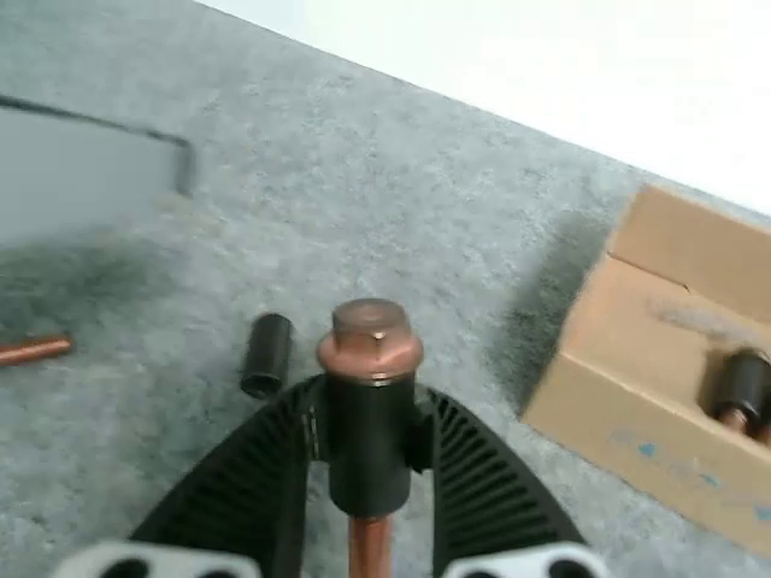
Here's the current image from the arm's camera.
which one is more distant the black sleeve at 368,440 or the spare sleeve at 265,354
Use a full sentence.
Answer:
Between the black sleeve at 368,440 and the spare sleeve at 265,354, the greater distance from the camera belongs to the spare sleeve.
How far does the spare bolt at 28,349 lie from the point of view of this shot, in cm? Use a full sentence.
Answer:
From the lens, the spare bolt at 28,349 is about 21.9 cm away.
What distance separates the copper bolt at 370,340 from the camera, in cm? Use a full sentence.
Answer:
The copper bolt at 370,340 appears at a camera distance of 9.5 cm.
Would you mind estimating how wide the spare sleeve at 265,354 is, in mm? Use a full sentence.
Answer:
Edge to edge, the spare sleeve at 265,354 spans 17 mm.
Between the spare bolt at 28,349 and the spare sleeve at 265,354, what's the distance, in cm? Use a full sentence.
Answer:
Measured in 3D, the distance from the spare bolt at 28,349 to the spare sleeve at 265,354 is 9.3 cm.
